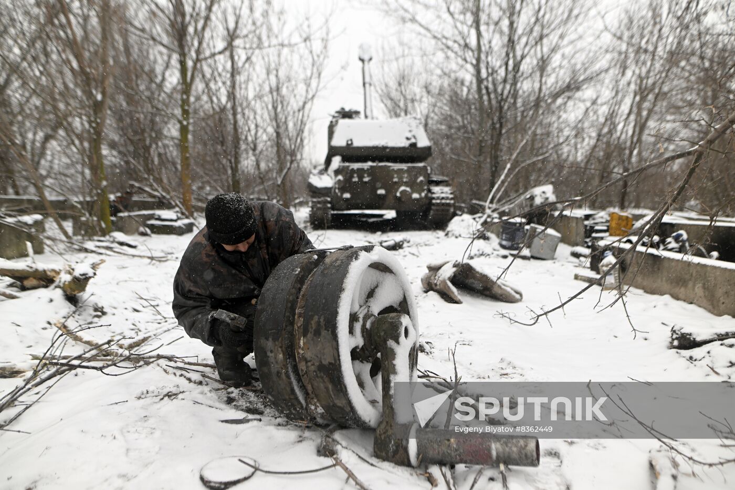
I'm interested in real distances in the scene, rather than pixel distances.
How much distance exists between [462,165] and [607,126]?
6.05 meters

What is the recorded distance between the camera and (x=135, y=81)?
31.3 ft

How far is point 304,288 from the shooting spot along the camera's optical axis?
185 cm

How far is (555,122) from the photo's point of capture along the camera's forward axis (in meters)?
13.1

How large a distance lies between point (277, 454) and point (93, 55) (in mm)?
7754

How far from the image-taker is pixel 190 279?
7.65 feet

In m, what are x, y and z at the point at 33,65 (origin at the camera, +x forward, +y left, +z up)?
(6.62, 5.46, 2.93)

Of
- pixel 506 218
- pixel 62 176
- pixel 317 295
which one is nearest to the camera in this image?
pixel 317 295

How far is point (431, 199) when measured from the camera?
970 centimetres

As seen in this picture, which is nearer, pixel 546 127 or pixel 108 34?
pixel 108 34

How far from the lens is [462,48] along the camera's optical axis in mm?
11383

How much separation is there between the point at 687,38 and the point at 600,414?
7705 mm

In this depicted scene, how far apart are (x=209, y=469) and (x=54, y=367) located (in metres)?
1.73

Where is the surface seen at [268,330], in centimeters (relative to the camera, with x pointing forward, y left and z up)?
(178, 44, -38)

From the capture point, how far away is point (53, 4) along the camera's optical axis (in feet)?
20.5

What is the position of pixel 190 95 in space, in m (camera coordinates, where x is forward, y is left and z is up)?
(9.53, 4.15, 3.50)

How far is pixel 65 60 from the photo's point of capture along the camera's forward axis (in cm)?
648

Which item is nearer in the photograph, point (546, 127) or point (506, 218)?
point (506, 218)

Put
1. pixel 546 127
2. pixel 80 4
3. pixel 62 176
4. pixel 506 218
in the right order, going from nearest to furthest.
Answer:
pixel 506 218, pixel 80 4, pixel 62 176, pixel 546 127

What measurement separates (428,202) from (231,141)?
18.0ft

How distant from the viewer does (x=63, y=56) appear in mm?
6500

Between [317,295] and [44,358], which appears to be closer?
[317,295]

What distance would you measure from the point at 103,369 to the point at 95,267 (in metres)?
2.08
